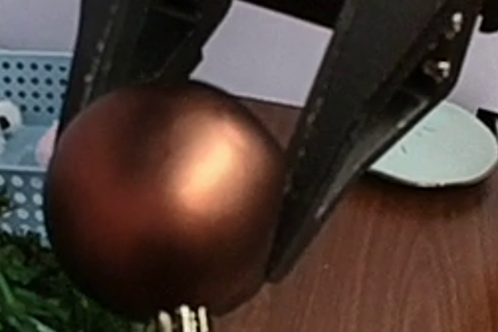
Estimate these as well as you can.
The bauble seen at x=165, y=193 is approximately 4.3 centimetres in width.
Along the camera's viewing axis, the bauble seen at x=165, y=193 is 11.0 centimetres out.
